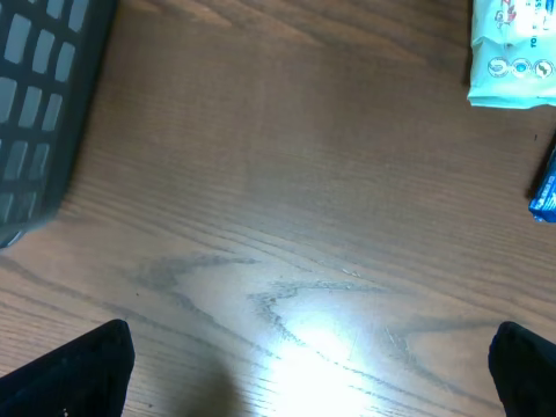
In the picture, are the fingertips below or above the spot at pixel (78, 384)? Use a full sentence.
In the picture, the fingertips are above the spot at pixel (78, 384).
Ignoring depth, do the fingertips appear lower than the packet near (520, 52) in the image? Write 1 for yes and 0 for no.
1.
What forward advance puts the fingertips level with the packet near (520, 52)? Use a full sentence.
The along-axis distance from the fingertips to the packet near (520, 52) works out to 21.1 centimeters.
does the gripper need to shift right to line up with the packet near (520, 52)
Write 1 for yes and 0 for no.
1
